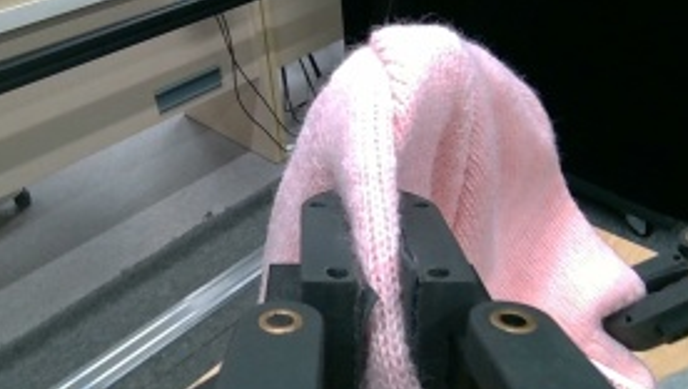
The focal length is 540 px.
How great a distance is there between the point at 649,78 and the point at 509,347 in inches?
53.43

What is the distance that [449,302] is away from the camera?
0.08m

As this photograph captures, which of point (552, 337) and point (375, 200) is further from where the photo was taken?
point (375, 200)

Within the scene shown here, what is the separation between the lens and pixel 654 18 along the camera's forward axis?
116.2cm

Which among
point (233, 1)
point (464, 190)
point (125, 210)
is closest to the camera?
point (464, 190)

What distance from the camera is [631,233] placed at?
1.46m

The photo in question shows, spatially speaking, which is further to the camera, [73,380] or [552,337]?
[73,380]

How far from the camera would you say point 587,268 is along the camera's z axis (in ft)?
0.69

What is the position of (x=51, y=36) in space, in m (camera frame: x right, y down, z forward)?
(-0.622, -0.336, 1.111)

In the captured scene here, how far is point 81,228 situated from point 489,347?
169.4 centimetres

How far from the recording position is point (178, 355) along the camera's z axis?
120.3cm

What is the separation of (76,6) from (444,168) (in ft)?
3.96

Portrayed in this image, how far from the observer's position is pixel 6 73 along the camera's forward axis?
31.06 inches

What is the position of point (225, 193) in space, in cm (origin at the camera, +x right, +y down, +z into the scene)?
(-37.0, -0.4, 166.7)

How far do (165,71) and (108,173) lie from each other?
583 mm

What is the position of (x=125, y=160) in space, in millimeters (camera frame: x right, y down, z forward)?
(-755, -116, 1826)

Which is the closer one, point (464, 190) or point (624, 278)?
point (464, 190)

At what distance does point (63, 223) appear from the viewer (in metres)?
1.58

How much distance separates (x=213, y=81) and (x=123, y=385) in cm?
81.9

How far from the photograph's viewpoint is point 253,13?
1506 millimetres

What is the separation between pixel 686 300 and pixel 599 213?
1404 mm

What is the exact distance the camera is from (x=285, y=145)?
1.80 meters

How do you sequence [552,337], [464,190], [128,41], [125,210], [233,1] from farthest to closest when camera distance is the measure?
[125,210], [233,1], [128,41], [464,190], [552,337]
